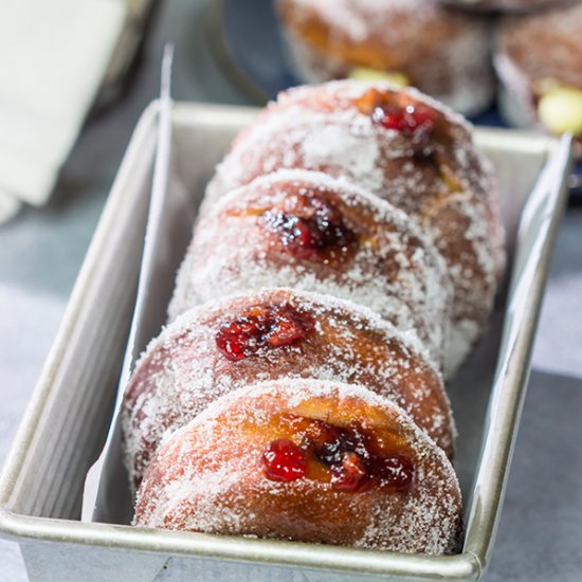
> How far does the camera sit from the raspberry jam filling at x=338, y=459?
0.378 m
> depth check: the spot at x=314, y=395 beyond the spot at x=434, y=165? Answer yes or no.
no
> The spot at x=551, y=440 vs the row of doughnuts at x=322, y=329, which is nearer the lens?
the row of doughnuts at x=322, y=329
